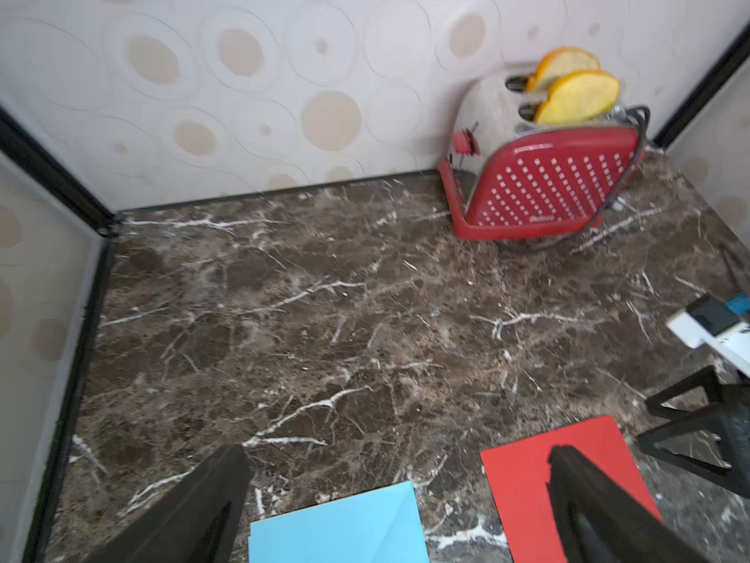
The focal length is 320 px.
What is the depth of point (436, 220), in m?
0.573
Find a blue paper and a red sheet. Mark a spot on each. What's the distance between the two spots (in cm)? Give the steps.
Blue paper: at (363, 528), depth ≈ 35.8 cm
Red sheet: at (517, 466), depth ≈ 39.2 cm
Difference in the image plane ≈ 19.4 cm
Depth difference = 39.2 - 35.8 = 3.4 cm
Distance = √(difference in the image plane² + depth difference²) = √(19.4² + 3.4²) = 19.7 cm
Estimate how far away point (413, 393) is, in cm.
42.8
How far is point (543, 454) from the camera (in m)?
0.400
